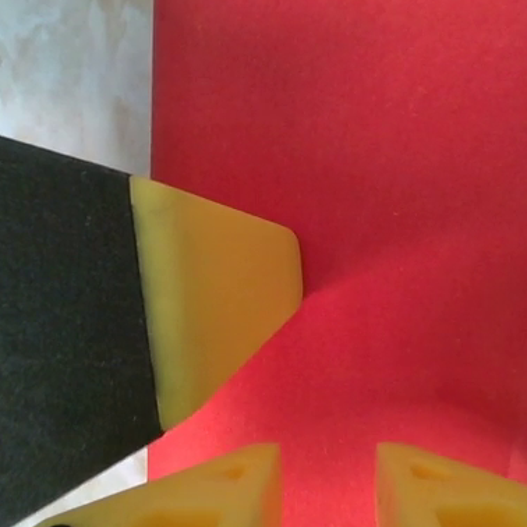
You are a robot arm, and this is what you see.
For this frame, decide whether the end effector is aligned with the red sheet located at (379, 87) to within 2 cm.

no

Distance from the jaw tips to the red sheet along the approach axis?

about 4.7 cm

